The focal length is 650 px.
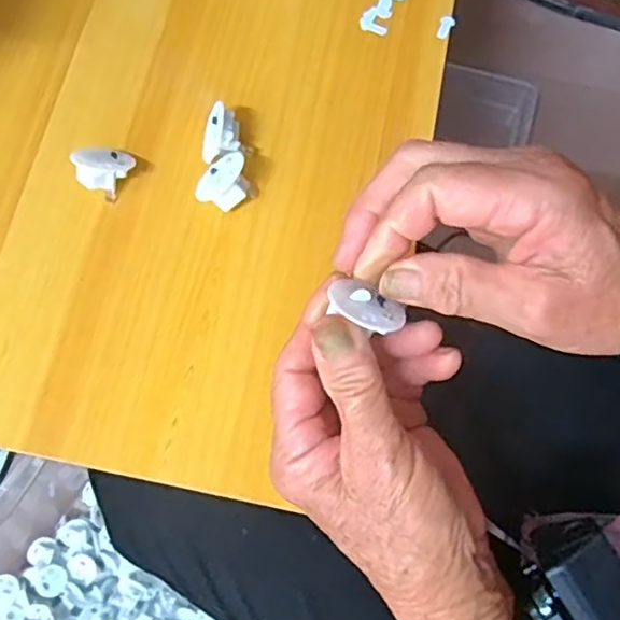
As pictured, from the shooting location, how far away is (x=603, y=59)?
1.04m

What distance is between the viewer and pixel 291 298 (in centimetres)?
34.5

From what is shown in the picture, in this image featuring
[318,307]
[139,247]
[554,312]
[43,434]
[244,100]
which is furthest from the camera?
[244,100]

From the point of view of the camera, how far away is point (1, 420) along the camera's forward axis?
1.048 feet

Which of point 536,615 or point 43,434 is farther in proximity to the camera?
point 43,434

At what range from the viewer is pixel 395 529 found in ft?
0.81

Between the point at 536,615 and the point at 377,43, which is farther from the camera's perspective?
the point at 377,43

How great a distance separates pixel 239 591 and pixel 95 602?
0.46 m

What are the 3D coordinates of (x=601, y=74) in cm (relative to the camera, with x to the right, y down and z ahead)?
(45.2, -36.6, 102.2)

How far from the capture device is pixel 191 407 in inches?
12.82

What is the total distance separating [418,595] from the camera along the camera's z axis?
249mm

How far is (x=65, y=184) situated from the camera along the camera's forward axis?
14.35 inches

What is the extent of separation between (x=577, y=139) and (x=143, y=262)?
0.83m

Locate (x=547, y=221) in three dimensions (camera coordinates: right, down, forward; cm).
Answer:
(8.1, -3.0, 22.5)

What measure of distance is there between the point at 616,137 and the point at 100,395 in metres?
0.92

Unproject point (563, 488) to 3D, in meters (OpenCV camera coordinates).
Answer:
(0.149, 0.105, 0.385)

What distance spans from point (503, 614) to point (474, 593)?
16mm

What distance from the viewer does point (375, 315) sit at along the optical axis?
0.26 m

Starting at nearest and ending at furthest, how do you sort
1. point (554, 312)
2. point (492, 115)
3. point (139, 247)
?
point (554, 312)
point (139, 247)
point (492, 115)

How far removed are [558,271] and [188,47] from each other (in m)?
0.28

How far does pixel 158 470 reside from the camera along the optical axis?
31.4cm

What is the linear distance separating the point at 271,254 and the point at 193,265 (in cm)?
4.3

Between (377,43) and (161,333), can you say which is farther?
(377,43)
